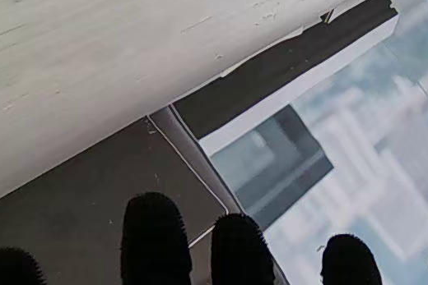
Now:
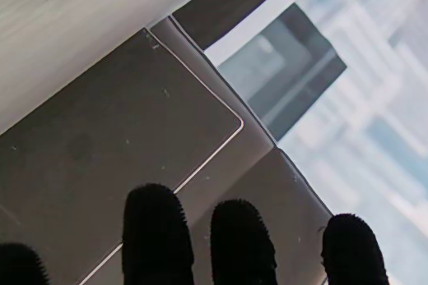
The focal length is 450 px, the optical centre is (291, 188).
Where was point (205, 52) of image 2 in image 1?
[199, 141]
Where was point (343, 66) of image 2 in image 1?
[330, 167]
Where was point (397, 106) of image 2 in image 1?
[379, 208]
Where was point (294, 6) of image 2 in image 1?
[288, 107]
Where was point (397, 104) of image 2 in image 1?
[379, 207]
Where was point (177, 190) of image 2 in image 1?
hidden
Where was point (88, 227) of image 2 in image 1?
out of view
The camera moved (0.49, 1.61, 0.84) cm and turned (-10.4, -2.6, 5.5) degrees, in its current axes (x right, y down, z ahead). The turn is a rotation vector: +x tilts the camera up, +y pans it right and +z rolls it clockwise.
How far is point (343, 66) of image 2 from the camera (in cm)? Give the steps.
Same point in image 1: (330, 167)
Lens distortion: small
With the camera's turn undone = (330, 167) rotated by (10.4, 2.6, -5.5) degrees = (346, 78)
Disparity in y = 78 − 66 = 12 px
Pixels from centre = 78 − 188 = -110 px
Depth = (focal length × move down − pixels from centre × move ahead) / disparity = (450 × 1.61 − (-110) × 0.84) / 12 = (724.5 − (-92.4)) / 12 = 816.9 / 12 = 68.1 cm
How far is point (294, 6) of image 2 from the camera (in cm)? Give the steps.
Same point in image 1: (288, 107)
Lens distortion: small
With the camera's turn undone = (288, 107) rotated by (10.4, 2.6, -5.5) degrees = (297, 19)
Disparity in y = 19 − 6 = 13 px
Pixels from centre = 19 − 188 = -169 px
Depth = (focal length × move down − pixels from centre × move ahead) / disparity = (450 × 1.61 − (-169) × 0.84) / 13 = (724.5 − (-141.96)) / 13 = 866.46 / 13 = 66.7 cm
